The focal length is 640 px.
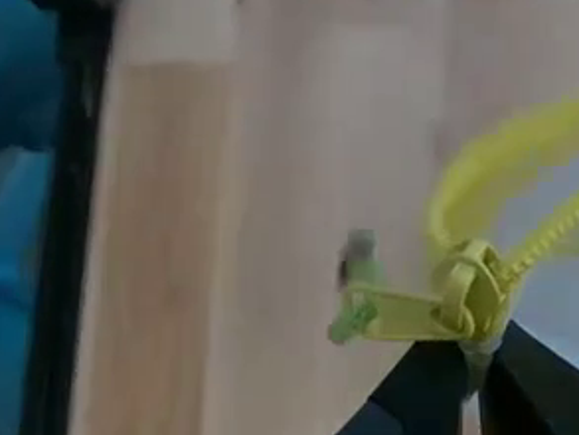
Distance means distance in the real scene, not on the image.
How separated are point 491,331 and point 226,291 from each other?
0.166 meters

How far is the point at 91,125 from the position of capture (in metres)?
0.282

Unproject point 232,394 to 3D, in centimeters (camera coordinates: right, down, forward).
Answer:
(-2.0, 6.5, 24.1)

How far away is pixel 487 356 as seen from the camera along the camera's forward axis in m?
0.085

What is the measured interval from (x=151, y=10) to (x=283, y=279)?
128 millimetres

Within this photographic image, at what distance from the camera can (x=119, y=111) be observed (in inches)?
10.99

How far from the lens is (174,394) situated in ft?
0.812

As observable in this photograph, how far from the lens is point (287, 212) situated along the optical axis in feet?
0.814

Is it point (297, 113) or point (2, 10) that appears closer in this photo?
point (297, 113)

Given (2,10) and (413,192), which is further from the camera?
(2,10)

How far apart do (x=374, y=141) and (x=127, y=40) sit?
0.377 feet

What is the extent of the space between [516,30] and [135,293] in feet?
0.584

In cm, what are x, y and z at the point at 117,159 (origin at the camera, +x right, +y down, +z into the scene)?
(-6.7, -2.3, 27.5)

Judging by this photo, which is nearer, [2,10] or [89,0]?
[89,0]

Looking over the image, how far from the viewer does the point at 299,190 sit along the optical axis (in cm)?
24.9

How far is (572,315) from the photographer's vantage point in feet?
0.681

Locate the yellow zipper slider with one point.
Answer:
(457,301)

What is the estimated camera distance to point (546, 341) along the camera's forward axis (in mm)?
209
